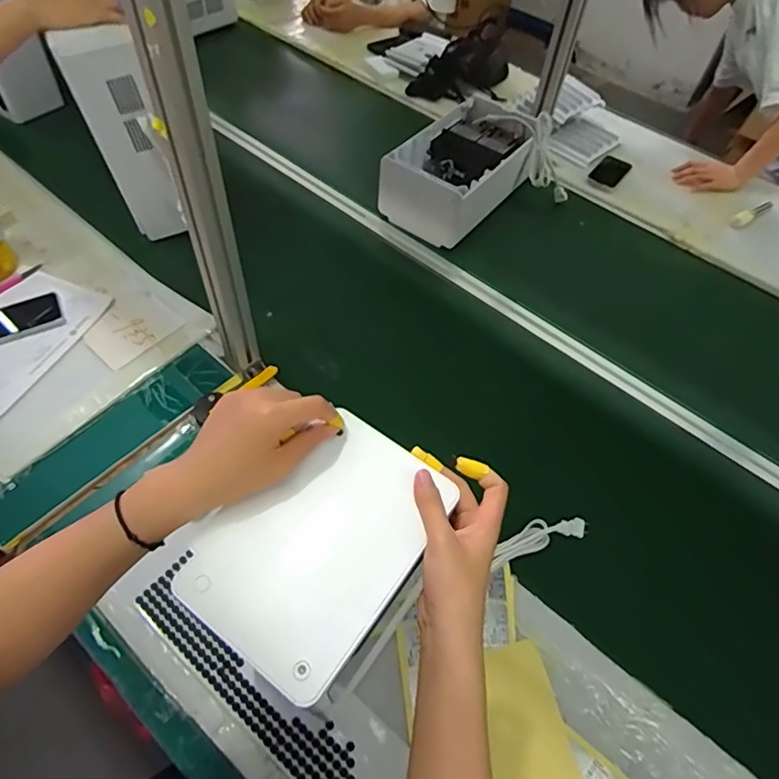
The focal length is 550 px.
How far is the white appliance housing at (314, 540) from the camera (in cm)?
41.4
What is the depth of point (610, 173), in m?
1.300
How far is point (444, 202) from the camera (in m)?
1.119
